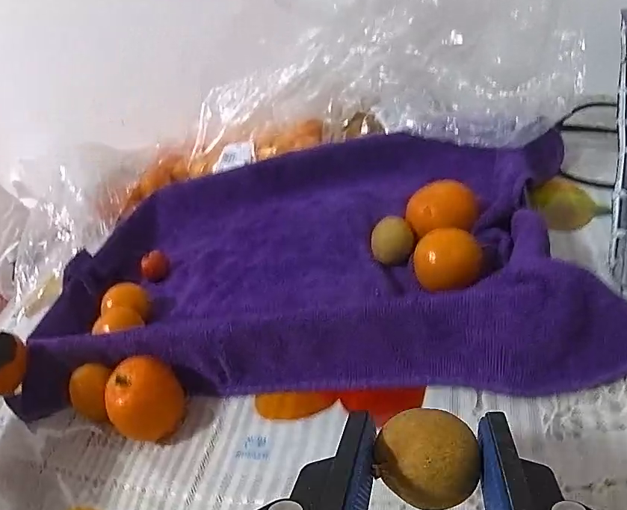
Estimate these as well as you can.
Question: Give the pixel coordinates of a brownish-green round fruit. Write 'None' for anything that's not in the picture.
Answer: 427,459

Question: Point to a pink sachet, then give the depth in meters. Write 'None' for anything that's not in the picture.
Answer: None

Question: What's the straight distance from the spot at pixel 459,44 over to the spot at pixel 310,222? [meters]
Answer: Roughly 0.185 m.

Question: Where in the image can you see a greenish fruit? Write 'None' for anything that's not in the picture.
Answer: 392,241

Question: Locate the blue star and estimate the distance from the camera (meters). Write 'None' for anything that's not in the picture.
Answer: None

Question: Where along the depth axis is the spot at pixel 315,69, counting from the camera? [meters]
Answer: Roughly 0.454 m.

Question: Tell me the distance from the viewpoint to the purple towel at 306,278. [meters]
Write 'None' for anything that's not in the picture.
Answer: Roughly 0.273 m.

